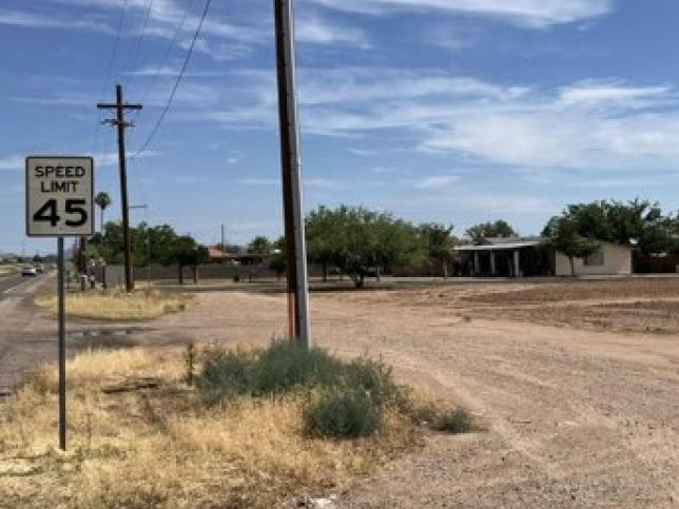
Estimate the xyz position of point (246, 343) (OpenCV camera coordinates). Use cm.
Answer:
(-215, 206, 2422)

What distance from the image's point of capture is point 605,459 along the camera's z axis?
948 cm

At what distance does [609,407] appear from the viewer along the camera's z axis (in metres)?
12.9

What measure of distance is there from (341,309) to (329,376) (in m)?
32.3

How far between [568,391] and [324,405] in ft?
16.2

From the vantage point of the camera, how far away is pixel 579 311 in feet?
128

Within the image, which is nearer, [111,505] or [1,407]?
[111,505]

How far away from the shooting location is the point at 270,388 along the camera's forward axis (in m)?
13.3

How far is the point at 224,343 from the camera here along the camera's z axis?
24.9 m

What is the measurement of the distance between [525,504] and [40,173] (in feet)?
19.2

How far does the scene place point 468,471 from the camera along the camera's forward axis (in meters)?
9.29

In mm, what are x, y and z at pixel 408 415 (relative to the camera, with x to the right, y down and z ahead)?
(822, 1913, 12218)

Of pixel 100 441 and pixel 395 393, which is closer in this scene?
pixel 100 441

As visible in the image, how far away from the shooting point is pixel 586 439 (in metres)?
10.6

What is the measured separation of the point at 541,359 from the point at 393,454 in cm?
1038

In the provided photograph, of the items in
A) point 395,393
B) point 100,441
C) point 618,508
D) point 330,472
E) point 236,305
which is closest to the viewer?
point 618,508

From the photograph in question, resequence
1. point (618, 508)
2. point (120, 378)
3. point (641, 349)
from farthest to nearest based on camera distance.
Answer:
1. point (641, 349)
2. point (120, 378)
3. point (618, 508)

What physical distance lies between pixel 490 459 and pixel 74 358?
1234cm

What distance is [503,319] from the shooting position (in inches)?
1405

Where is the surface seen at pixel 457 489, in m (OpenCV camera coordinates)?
(0.98, 1.97, 8.59)

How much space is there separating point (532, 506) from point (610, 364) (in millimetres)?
11521

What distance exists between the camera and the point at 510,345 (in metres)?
23.9

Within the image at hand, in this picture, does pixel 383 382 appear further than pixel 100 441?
Yes
